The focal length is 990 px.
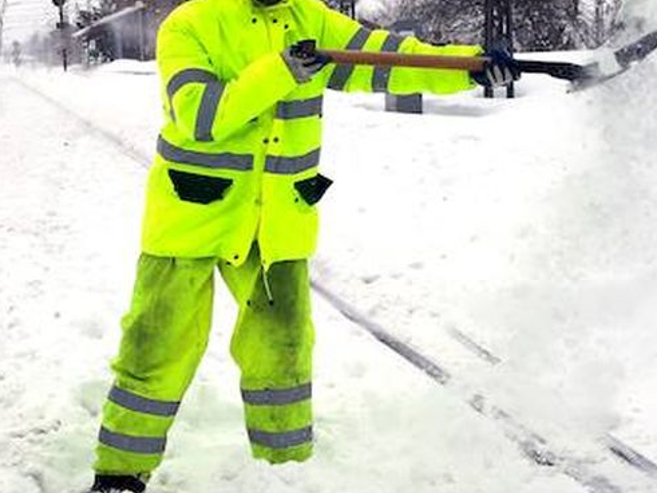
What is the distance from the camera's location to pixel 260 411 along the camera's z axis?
12.5 ft

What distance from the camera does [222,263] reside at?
12.3ft

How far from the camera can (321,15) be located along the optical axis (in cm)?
405

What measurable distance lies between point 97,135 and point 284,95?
12.7 m

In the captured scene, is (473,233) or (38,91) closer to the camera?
(473,233)

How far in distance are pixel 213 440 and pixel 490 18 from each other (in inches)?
486

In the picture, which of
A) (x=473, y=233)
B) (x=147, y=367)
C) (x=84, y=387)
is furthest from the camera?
(x=473, y=233)

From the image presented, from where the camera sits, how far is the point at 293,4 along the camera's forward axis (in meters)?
3.89

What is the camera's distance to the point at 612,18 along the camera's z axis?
4.57 metres

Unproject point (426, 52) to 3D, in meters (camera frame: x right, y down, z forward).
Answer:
(0.39, -0.77, 4.00)

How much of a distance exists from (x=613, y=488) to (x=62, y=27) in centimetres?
4427

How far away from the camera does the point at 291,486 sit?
11.8 ft

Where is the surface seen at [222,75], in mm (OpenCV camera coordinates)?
(-380, -611, 3577)

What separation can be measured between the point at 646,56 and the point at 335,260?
3587 millimetres

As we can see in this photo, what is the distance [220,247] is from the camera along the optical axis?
3636 mm

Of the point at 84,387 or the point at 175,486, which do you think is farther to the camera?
the point at 84,387

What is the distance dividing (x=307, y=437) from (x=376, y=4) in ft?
196

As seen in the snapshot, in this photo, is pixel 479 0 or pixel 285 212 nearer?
pixel 285 212

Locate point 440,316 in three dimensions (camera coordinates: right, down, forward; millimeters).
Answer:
(670, 420, 5943)

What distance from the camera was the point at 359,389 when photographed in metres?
4.81

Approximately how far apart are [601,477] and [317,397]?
1529 millimetres

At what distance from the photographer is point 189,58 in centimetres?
349

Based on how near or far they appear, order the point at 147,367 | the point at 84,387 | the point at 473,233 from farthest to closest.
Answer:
1. the point at 473,233
2. the point at 84,387
3. the point at 147,367
